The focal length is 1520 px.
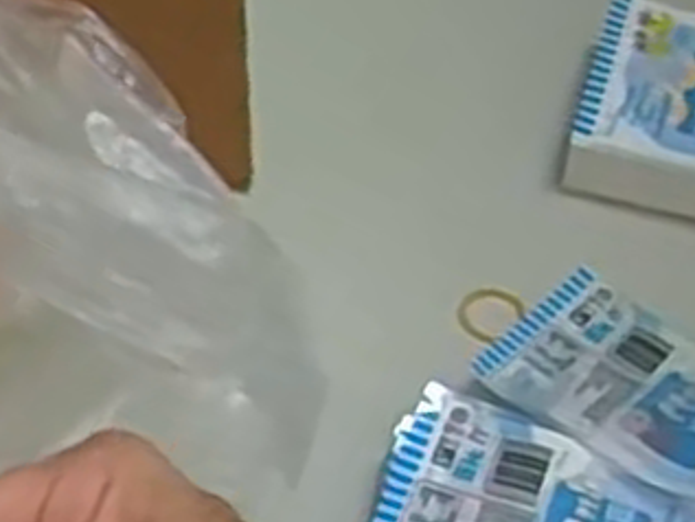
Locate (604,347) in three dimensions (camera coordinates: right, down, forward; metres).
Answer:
(0.080, 0.027, 0.475)

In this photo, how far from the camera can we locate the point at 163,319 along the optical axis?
1.164ft

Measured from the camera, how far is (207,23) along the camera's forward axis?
0.414m

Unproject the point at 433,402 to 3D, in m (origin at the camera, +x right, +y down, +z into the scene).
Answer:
(0.025, 0.042, 0.447)

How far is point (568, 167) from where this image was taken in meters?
0.508

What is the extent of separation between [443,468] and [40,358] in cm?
11.8

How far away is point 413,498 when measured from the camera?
42.6cm

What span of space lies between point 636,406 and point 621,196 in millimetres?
87

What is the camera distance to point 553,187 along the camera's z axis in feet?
1.693

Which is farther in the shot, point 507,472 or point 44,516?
point 507,472

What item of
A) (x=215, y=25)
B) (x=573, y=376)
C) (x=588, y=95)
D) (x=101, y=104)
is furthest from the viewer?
(x=588, y=95)

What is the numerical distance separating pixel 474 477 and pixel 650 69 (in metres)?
0.165

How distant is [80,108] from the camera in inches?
13.04

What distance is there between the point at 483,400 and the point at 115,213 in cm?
16.5

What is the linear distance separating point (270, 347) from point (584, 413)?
0.122 metres

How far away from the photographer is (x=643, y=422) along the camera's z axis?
0.447m

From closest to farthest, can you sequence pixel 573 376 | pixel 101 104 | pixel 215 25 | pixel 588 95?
pixel 101 104, pixel 215 25, pixel 573 376, pixel 588 95

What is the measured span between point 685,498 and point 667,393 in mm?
44

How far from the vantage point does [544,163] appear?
520 millimetres

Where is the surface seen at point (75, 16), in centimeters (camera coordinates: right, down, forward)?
(-6.7, -6.1, 38.0)

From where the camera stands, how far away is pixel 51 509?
1.107 feet

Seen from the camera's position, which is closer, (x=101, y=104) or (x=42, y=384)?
(x=101, y=104)

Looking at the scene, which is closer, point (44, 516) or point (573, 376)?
point (44, 516)
